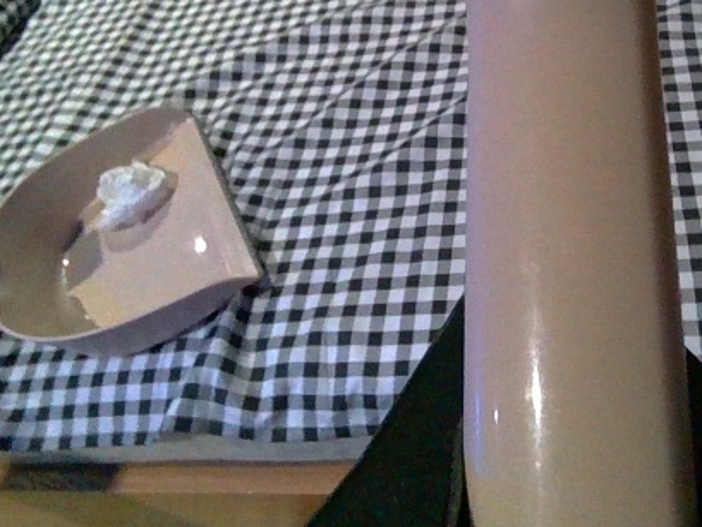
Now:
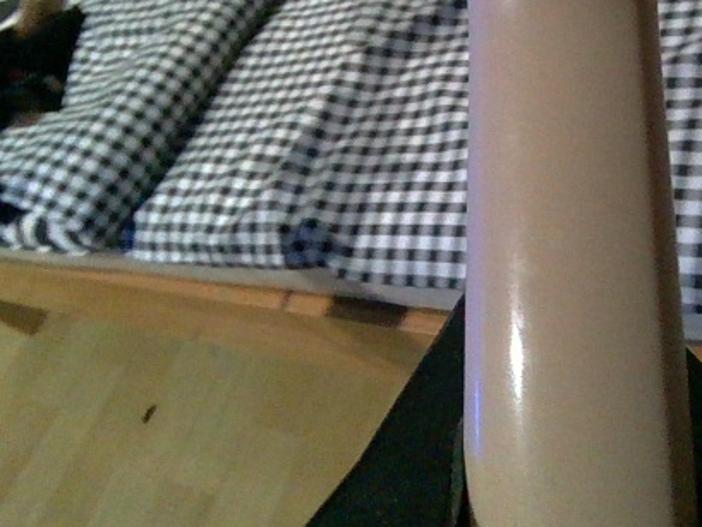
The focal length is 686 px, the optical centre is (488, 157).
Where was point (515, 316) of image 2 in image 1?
moved
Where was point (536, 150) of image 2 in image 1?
moved
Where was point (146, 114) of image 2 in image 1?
out of view
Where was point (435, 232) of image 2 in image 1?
[124, 377]
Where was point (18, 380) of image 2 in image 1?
out of view
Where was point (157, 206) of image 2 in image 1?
out of view
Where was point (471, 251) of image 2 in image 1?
moved
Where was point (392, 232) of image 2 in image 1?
[73, 382]
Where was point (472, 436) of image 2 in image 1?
on the gripper
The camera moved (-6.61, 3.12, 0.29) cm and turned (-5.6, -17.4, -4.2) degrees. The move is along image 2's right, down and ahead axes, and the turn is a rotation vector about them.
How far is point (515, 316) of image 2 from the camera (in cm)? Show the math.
In image 1: it moved, so can't triangulate
Depth by eye ≈ 7.0 cm
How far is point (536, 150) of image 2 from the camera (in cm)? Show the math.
In image 1: it moved, so can't triangulate
Depth by eye ≈ 7.3 cm
